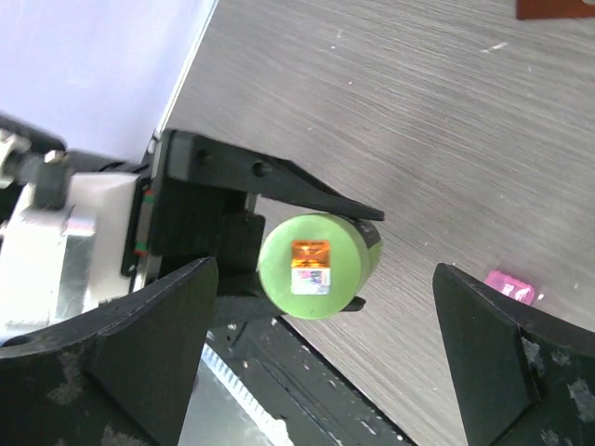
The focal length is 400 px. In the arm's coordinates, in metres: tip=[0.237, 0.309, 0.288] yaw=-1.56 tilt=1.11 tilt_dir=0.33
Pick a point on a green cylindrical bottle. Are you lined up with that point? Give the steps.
Green cylindrical bottle: at (320, 253)
Where the gripper would land if lowered vertically: (366, 271)
Error right in the picture ≈ -0.020 m
Error up in the picture ≈ 0.008 m
Picture right, in the arm's axes = (cos(yaw), sin(yaw)) = (cos(-1.56), sin(-1.56)) = (0.011, -1.000)
Picture up, in the arm's axes = (-sin(yaw), cos(yaw)) = (1.000, 0.011)
Move = error right × picture right + error up × picture up = -0.020 × (0.011, -1.000) + 0.008 × (1.000, 0.011) = (0.008, 0.020) m
Target = tip + move = (0.237, 0.309) + (0.008, 0.020) = (0.245, 0.329) m
Length of the move = √(0.008² + 0.020²) = 0.022 m
Lined up (within 0.02 m)? 0.022 ≥ 0.02, so no
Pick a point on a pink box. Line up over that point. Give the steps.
Pink box: at (520, 288)
Where the gripper would land if lowered vertically: (366, 271)
Error right in the picture ≈ 0.035 m
Error up in the picture ≈ -0.011 m
Picture right, in the arm's axes = (cos(yaw), sin(yaw)) = (cos(-1.56), sin(-1.56)) = (0.011, -1.000)
Picture up, in the arm's axes = (-sin(yaw), cos(yaw)) = (1.000, 0.011)
Move = error right × picture right + error up × picture up = 0.035 × (0.011, -1.000) + (-0.011) × (1.000, 0.011) = (-0.011, -0.035) m
Target = tip + move = (0.237, 0.309) + (-0.011, -0.035) = (0.226, 0.274) m
Length of the move = √((-0.011)² + (-0.035)²) = 0.037 m
Lined up before moving (within 0.02 m)? 0.037 ≥ 0.02, so no
